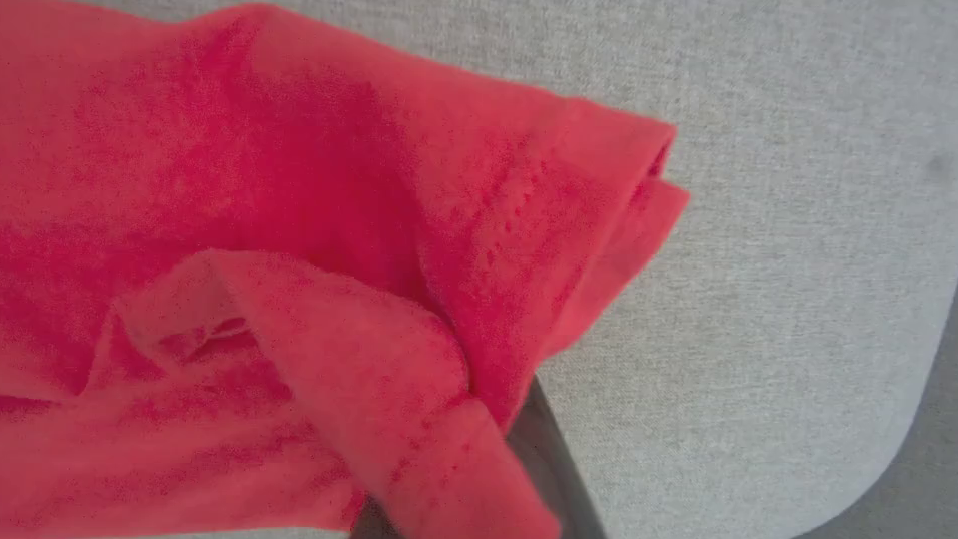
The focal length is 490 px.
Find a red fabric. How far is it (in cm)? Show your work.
Position in the image: (224, 242)
Edges: (202, 530), (260, 5)
Apparent size = sqrt((260 - 202)^2 + (530 - 5)^2) = 528 px
True size: about 13.3 cm
Depth = focal length * true size / apparent size = 490 * 13.3 / 528 = 12.3 cm
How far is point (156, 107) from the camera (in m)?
0.103
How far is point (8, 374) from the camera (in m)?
0.111
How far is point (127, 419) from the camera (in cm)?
11.9
